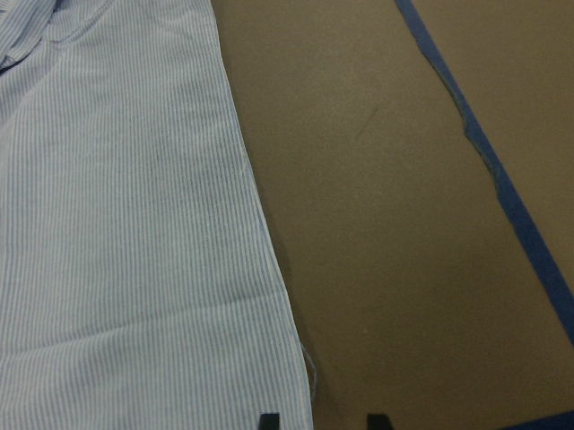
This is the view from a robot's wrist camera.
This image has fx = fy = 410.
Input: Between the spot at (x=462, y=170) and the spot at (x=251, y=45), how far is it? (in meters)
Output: Just about 0.163m.
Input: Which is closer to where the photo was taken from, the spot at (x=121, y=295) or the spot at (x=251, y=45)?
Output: The spot at (x=121, y=295), by the look of it.
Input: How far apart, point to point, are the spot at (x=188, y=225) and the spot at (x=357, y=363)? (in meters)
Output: Estimated: 0.116m.
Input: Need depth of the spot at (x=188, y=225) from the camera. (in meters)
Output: Approximately 0.233m.
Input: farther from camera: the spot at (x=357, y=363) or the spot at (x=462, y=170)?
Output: The more distant is the spot at (x=462, y=170).
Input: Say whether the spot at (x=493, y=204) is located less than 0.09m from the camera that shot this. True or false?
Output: false
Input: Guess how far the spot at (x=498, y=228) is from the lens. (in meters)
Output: I'd estimate 0.203m.
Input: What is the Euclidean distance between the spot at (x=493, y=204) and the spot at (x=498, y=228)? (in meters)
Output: ~0.013m
